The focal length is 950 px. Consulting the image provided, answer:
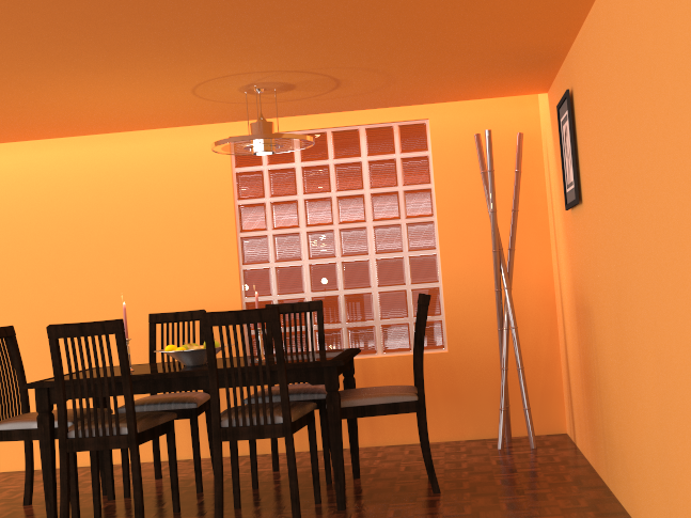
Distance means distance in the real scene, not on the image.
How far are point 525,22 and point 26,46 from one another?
1.67 m

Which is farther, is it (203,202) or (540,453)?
(203,202)

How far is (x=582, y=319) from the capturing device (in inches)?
156

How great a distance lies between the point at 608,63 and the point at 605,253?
69 cm

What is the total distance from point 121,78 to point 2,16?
0.87m

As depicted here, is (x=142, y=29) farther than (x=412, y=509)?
No

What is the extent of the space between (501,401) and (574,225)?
1092 millimetres

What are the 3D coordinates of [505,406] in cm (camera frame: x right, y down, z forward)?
(79, 73, 465)

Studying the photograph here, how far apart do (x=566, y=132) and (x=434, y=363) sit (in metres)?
1.62

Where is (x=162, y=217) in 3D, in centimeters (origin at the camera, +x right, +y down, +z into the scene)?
(-99, -23, 518)

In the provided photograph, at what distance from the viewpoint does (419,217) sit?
5039 mm

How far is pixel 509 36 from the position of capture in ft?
11.3

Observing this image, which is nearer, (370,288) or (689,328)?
(689,328)

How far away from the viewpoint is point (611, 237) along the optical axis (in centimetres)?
311

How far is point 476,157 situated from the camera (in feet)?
16.4

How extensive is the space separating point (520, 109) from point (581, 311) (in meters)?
1.43

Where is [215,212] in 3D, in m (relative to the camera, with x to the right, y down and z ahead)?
(-0.70, -0.25, 5.15)

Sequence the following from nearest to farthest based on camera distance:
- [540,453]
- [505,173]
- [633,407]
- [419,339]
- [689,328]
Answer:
[689,328]
[633,407]
[419,339]
[540,453]
[505,173]

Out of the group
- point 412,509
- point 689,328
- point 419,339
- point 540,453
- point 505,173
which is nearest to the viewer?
point 689,328

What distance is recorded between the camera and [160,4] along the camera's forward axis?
2.79m

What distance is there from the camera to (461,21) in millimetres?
3188

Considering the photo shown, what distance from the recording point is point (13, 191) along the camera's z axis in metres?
5.28

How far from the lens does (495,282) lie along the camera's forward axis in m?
4.70
